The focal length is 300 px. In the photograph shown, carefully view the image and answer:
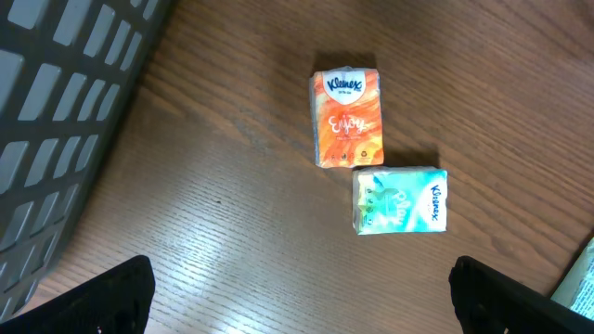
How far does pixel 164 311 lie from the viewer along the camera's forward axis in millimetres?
263

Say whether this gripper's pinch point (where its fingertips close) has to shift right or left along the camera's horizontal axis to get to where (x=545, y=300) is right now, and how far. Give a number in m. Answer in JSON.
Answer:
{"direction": "right", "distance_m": 0.054}

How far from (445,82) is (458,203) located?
111 millimetres

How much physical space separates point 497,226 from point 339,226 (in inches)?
5.96

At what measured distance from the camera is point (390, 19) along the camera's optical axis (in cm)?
25.5

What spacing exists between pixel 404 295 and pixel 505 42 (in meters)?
0.247

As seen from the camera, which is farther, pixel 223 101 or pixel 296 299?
pixel 296 299

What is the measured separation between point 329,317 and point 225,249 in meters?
0.115

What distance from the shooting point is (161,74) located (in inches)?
9.59

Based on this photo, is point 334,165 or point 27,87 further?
point 334,165

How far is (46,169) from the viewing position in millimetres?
166

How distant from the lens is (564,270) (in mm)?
292

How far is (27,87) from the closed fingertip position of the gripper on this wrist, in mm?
133

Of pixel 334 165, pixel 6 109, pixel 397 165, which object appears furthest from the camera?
pixel 397 165

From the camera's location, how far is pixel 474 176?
0.275 m

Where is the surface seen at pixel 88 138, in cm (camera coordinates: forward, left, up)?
(20.1, 14.2, 2.0)

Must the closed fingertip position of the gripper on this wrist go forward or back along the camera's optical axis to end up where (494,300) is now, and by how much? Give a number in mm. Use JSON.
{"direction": "back", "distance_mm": 22}

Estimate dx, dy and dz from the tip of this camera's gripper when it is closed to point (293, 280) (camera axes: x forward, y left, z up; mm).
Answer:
(175, 4, -67)

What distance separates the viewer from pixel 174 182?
25.3 cm

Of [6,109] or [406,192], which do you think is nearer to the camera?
[6,109]

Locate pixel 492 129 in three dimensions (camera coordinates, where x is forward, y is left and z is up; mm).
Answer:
(272, -175, 35)

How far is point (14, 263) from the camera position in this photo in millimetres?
181

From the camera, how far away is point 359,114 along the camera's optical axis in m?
0.233

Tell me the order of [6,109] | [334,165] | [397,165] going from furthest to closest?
1. [397,165]
2. [334,165]
3. [6,109]

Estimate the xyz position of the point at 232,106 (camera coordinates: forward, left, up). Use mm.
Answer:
(251, 56, 51)

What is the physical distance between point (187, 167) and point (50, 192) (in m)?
0.092

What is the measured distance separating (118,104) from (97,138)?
0.098 ft
